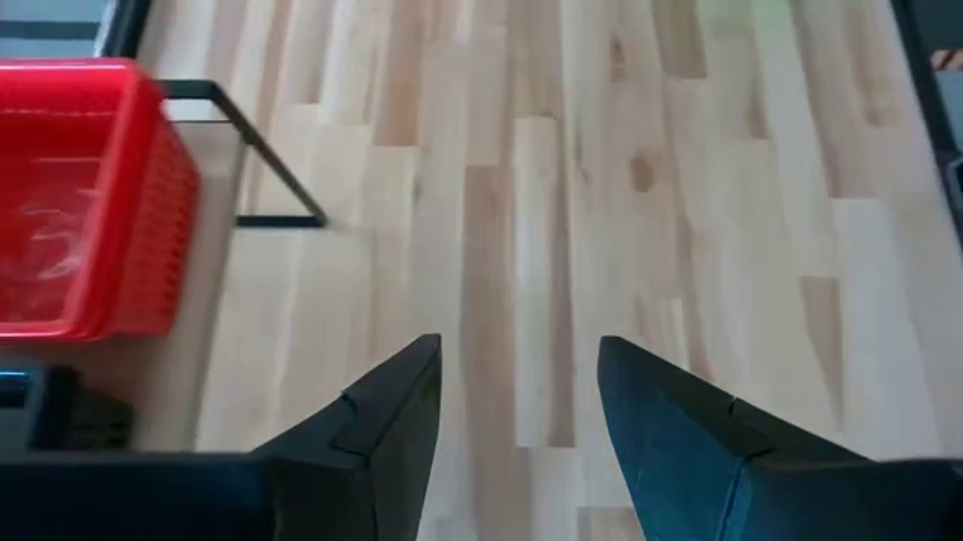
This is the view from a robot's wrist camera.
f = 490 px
Which way is the red basket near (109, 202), left or right of the gripper jaws? Answer: left
Robot, how far forward along the tool axis is the red basket from your fingertips? Answer: 82 mm
